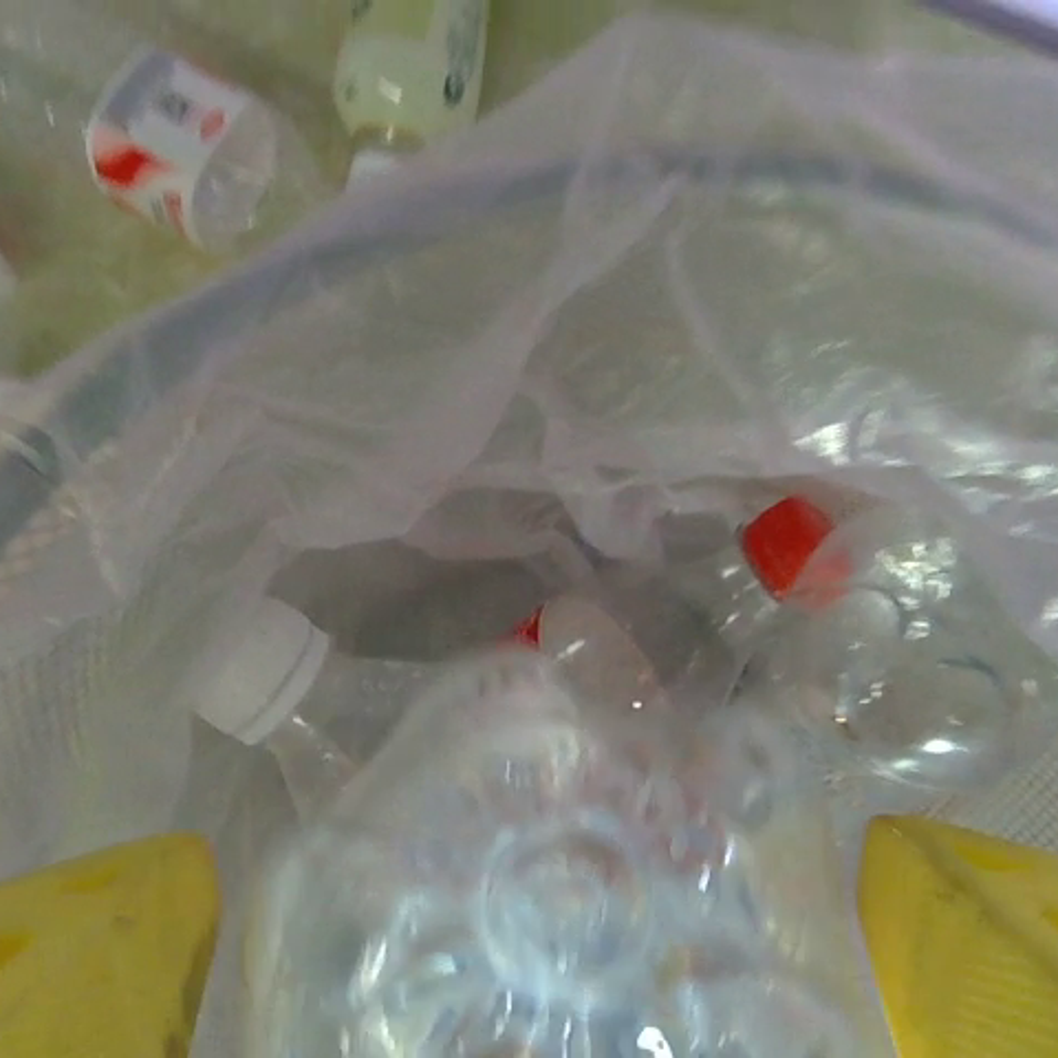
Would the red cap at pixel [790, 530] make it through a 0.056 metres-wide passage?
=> yes
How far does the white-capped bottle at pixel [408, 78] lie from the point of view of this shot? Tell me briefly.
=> It's 0.36 metres away.
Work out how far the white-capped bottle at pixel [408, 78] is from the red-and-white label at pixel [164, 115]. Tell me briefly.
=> My estimate is 0.10 metres.
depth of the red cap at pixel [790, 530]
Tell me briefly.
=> Roughly 0.22 metres.
